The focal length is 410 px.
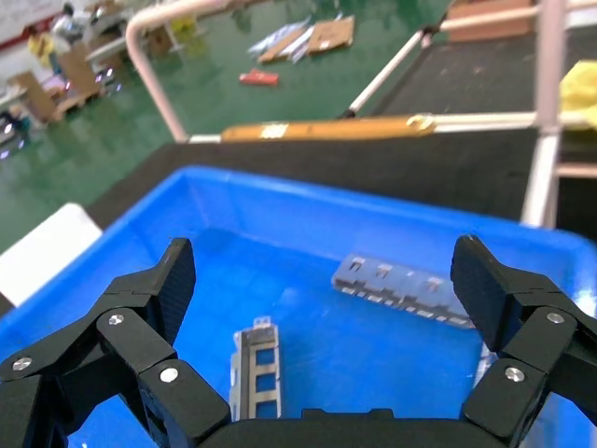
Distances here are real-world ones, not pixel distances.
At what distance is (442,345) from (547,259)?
9.0cm

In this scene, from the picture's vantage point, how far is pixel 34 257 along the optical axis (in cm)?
44.3

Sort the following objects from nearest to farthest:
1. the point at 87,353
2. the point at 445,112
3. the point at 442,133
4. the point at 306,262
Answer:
the point at 87,353
the point at 306,262
the point at 442,133
the point at 445,112

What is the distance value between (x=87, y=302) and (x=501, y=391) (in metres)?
0.342

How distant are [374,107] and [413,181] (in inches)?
29.17

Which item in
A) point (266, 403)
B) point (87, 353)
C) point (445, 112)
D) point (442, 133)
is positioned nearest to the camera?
point (87, 353)

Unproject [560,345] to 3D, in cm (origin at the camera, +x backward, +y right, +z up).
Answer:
(-9.3, 6.1, -2.8)

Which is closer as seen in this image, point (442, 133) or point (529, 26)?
point (442, 133)

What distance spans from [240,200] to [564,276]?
10.64 inches

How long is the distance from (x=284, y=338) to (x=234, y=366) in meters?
0.047

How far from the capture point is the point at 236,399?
0.899 ft

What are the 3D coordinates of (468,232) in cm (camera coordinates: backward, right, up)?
(-28.3, 11.9, -0.6)

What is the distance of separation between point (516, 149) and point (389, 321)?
281 millimetres

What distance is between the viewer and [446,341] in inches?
11.35

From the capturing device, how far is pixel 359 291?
33.5 centimetres

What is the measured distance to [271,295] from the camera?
0.356 meters

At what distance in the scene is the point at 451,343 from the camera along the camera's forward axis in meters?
0.286

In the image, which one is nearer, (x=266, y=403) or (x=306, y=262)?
(x=266, y=403)

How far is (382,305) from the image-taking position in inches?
12.74

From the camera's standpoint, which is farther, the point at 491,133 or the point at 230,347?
the point at 491,133

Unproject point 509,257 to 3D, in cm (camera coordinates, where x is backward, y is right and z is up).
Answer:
(-27.8, 14.6, -2.3)

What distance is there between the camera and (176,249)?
0.145m

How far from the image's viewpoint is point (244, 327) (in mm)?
336
